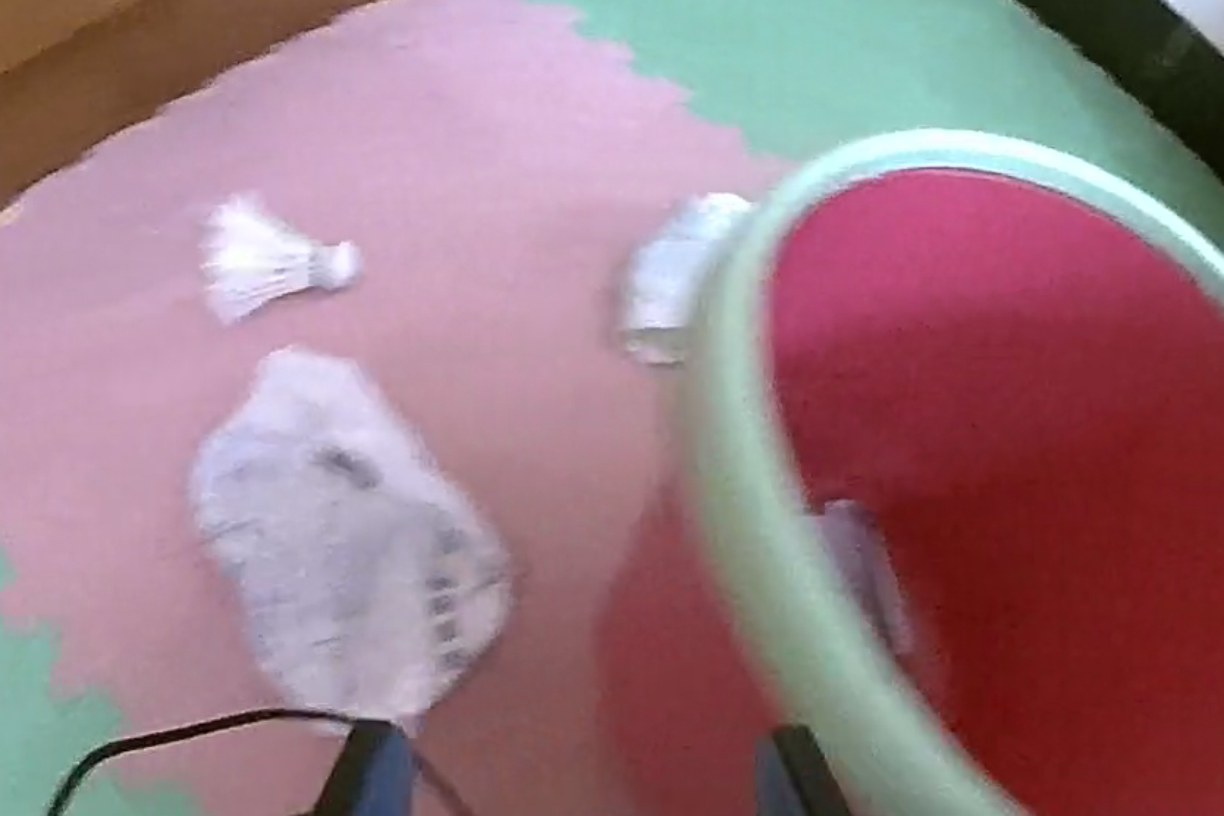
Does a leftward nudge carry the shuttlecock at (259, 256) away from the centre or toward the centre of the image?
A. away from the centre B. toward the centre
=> A. away from the centre
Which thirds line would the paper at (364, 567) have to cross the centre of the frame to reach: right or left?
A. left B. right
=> B. right
